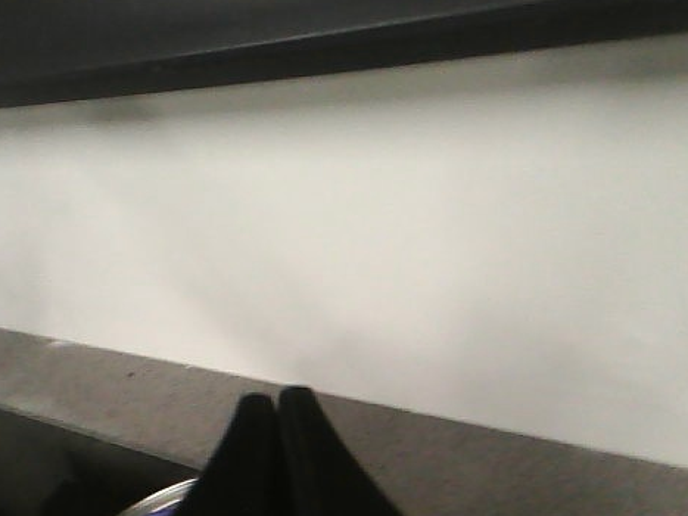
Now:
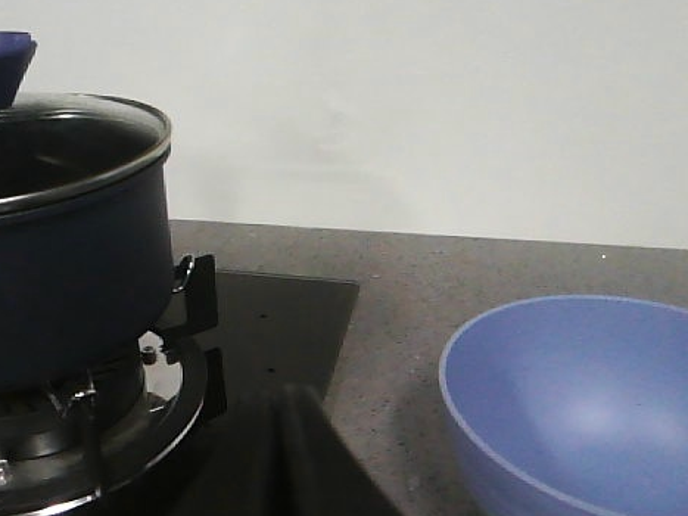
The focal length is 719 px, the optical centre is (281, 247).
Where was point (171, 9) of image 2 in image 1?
[395, 218]
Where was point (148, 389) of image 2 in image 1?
out of view
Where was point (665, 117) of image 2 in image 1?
out of view
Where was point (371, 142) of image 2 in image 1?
[685, 365]
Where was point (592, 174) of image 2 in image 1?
out of view
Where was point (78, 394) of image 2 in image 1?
out of view
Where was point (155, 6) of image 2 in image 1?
[376, 215]
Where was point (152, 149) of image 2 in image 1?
out of view
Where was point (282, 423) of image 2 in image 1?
on the gripper
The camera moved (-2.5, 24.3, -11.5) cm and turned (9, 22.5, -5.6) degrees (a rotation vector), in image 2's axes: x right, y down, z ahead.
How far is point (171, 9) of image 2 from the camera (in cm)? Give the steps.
Match in image 1: (395, 218)
Lens distortion: small
Without the rotation = (395, 218) rotated by (-9, -22.5, 5.6) degrees = (105, 330)
Disparity in y = 330 - 9 = 321 px
Pixels from centre = 330 - 247 = 83 px
Depth = (focal length × move down - pixels from centre × move ahead) / disparity = (719 × 24.3 - 83 × (-11.5)) / 321 = (17471.7 - (-954.5)) / 321 = 18426.2 / 321 = 57.4 cm
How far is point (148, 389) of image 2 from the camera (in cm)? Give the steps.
Match in image 1: out of view, so can't triangulate
Depth by eye ≈ 39.6 cm
